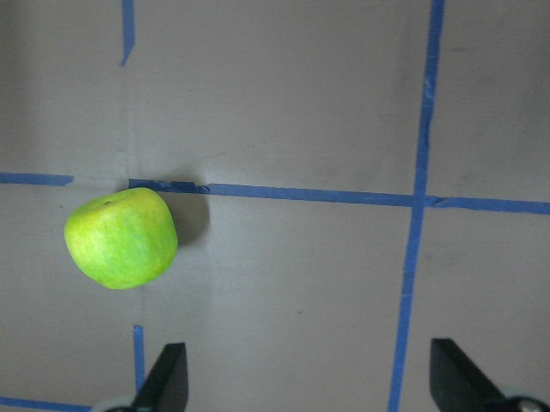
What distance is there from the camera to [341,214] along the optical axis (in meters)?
0.342

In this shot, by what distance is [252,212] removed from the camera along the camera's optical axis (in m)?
0.349

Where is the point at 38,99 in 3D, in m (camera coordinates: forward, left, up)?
(0.343, 0.206, 0.092)

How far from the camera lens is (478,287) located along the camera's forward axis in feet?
1.134

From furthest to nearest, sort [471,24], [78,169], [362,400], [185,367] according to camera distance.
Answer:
1. [362,400]
2. [78,169]
3. [471,24]
4. [185,367]

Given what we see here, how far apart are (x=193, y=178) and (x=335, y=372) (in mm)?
222

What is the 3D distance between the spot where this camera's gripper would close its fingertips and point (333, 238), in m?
0.193

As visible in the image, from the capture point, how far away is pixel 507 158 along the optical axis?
0.320m

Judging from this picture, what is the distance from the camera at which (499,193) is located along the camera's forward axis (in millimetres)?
327

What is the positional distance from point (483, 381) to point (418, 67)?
0.849 feet

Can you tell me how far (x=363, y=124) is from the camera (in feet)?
1.064

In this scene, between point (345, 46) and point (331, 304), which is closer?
point (345, 46)

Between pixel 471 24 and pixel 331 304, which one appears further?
pixel 331 304

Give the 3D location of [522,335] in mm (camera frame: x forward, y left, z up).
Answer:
(352, -217, -114)

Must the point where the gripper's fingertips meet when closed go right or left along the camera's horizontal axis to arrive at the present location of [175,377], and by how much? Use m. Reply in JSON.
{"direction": "left", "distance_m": 0.045}

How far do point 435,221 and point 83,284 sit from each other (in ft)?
1.066

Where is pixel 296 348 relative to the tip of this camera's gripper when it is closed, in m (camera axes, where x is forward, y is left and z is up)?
(0.213, -0.006, -0.075)

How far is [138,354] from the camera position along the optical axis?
15.34 inches

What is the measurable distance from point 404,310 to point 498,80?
20.5 centimetres

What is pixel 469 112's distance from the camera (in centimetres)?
31.5

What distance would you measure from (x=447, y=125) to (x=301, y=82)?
0.122 metres

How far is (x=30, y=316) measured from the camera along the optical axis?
39.1 centimetres

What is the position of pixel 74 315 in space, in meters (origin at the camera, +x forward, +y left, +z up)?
(0.387, 0.196, -0.106)

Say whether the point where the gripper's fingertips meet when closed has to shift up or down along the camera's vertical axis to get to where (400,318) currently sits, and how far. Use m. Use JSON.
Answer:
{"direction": "down", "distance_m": 0.044}

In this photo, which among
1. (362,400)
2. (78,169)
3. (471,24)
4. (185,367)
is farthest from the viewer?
(362,400)

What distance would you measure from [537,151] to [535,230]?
0.215 feet
